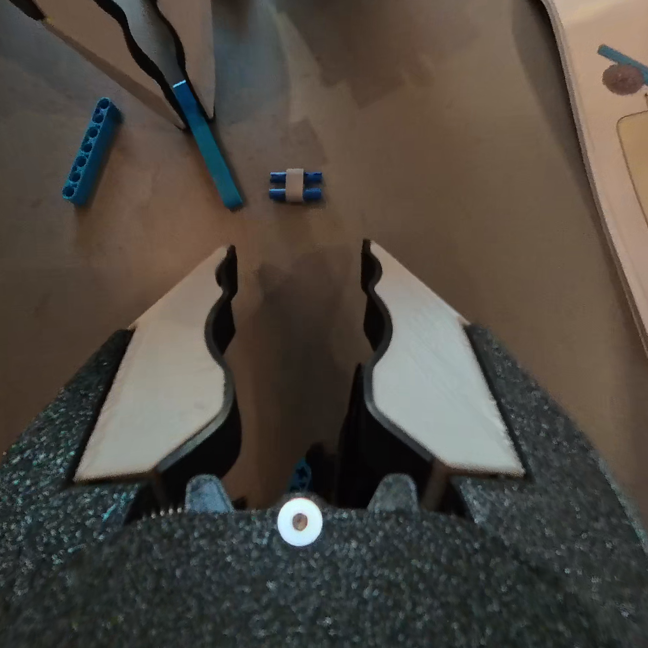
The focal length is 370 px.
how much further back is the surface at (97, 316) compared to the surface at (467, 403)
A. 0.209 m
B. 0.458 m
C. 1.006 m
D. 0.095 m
D. 0.095 m
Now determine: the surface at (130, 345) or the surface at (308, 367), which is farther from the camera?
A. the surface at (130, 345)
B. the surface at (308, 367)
B. the surface at (308, 367)
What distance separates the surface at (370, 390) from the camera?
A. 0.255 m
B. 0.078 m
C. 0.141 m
B. 0.078 m
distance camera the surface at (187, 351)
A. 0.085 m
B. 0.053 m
A. 0.085 m
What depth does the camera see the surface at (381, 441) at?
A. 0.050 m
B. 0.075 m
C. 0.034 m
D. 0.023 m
B. 0.075 m
